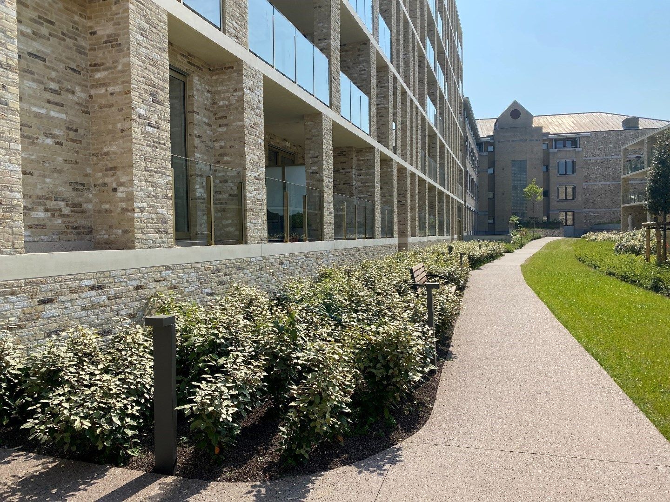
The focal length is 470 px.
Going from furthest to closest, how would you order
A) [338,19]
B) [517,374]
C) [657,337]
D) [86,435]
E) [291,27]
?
[338,19] > [291,27] > [657,337] > [517,374] > [86,435]

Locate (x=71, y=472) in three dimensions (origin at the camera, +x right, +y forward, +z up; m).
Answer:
(-1.97, 3.54, -1.66)

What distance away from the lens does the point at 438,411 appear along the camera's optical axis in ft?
16.1

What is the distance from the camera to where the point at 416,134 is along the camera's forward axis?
2577 cm

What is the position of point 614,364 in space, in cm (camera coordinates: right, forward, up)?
(381, 645, -155)

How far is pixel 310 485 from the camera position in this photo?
347cm

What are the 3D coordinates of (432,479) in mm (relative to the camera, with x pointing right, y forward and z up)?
(729, 3535, -1710)

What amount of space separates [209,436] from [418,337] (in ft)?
9.61

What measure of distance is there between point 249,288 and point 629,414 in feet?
17.7

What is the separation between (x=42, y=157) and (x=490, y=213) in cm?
7126

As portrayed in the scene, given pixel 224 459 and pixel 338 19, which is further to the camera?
pixel 338 19

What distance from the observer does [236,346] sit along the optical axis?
15.8 feet

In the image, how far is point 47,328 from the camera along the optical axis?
199 inches

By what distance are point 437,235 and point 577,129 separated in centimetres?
5595

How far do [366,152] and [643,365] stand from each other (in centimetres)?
1287

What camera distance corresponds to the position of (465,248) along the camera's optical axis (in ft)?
76.5

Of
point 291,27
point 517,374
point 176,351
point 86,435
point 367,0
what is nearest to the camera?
point 86,435

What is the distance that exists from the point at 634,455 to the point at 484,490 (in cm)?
148

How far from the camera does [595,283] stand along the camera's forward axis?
1541 cm

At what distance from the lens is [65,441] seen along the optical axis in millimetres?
3521

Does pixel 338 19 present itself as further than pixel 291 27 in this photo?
Yes

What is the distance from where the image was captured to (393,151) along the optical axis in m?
20.6

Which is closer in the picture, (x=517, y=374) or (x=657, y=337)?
(x=517, y=374)
